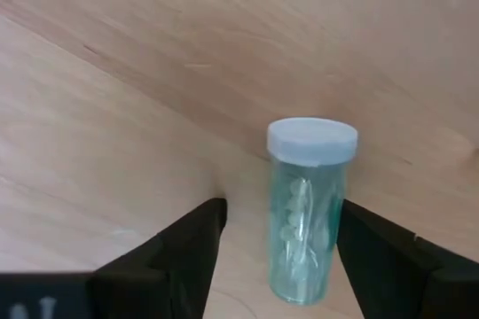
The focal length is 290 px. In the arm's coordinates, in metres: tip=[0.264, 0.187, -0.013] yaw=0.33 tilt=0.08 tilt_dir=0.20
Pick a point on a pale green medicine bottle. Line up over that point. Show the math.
Pale green medicine bottle: pixel (308, 208)
Spot straight below the gripper: (279, 207)
Error right in the image: about 0.008 m
Error up in the image: about 0.005 m
Image right, in the arm's axes = (cos(yaw), sin(yaw)) = (cos(0.33), sin(0.33)) = (0.946, 0.324)
Image up, in the arm's axes = (-sin(yaw), cos(yaw)) = (-0.324, 0.946)
Move = error right * image right + error up * image up = 0.008 * (0.946, 0.324) + 0.005 * (-0.324, 0.946) = (0.006, 0.007) m
New position = tip + move = (0.264, 0.187) + (0.006, 0.007) = (0.270, 0.194) m
Distance to move = sqrt(0.006^2 + 0.007^2) = 0.009 m
Lined up to begin with (within 0.02 m)? 0.009 < 0.02, so yes
